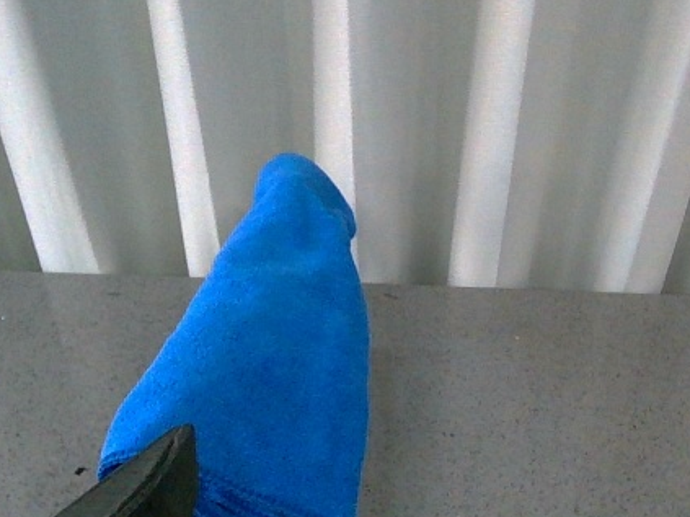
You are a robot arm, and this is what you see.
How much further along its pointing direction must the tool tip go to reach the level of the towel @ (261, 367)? about 186 mm
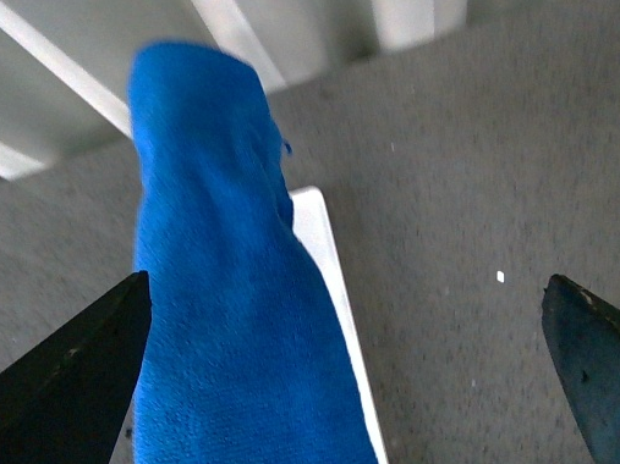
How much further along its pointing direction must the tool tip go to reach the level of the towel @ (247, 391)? about 68 mm
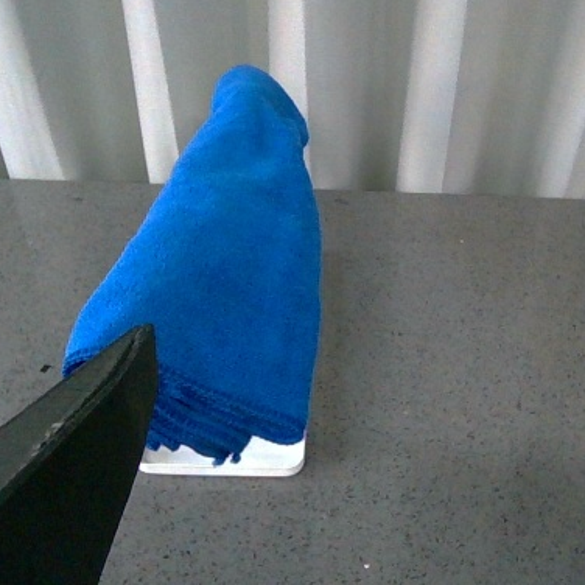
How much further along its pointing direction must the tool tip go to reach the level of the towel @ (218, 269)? about 187 mm
